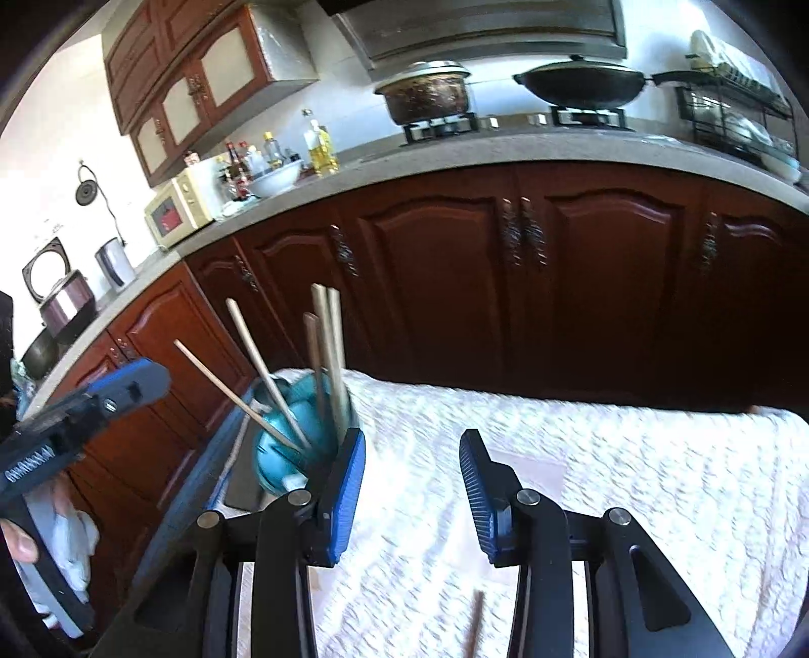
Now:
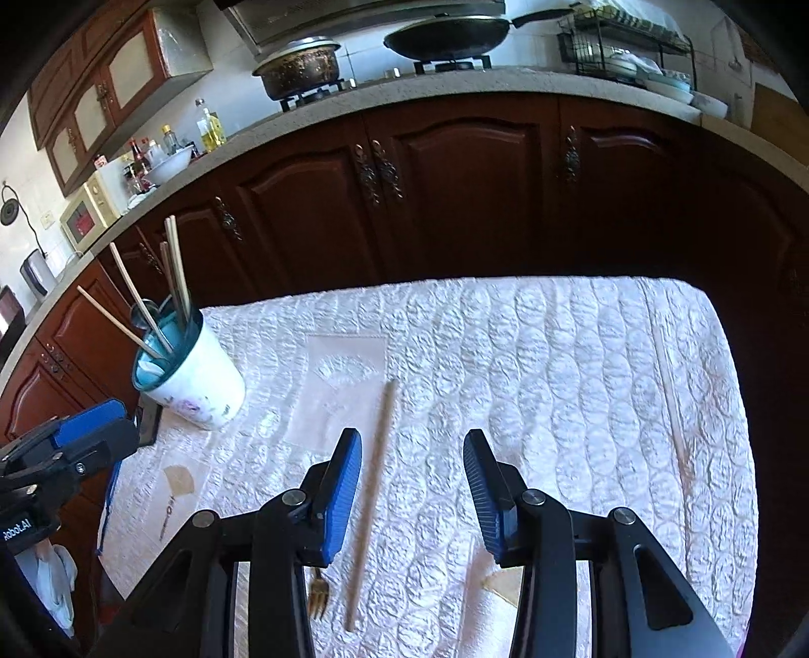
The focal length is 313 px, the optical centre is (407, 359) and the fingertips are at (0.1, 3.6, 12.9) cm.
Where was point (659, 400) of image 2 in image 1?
[762, 540]
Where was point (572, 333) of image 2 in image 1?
[720, 479]
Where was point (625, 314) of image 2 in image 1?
[759, 460]
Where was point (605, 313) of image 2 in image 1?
[747, 459]
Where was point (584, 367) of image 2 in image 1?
[721, 509]
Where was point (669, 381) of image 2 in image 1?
[773, 522]
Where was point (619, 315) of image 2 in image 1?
[755, 461]
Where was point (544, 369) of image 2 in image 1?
[693, 511]
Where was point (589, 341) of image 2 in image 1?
[731, 487]
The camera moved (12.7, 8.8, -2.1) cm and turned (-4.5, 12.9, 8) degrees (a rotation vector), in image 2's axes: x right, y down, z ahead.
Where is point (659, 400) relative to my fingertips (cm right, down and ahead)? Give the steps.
Same point in image 1: (762, 540)
Lens distortion: too large to triangulate
Depth ~ 22.1 cm
Right of the camera ~ 23.7 cm
Down from the camera ~ 3.8 cm
Offset = (right, down, depth) - fingertips = (23.7, 3.8, 22.1) - (0.1, 3.6, 12.9) = (23.6, 0.2, 9.2) cm
Between the fingers? no
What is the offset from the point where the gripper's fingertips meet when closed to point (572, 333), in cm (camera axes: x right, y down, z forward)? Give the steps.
Same point in image 1: (720, 479)
Lens distortion: too large to triangulate
Depth ~ 27.4 cm
Right of the camera ~ 16.1 cm
Down from the camera ~ -2.6 cm
Offset = (right, down, depth) - fingertips = (16.1, -2.6, 27.4) - (0.1, 3.6, 12.9) = (16.0, -6.2, 14.5) cm
Between the fingers? no
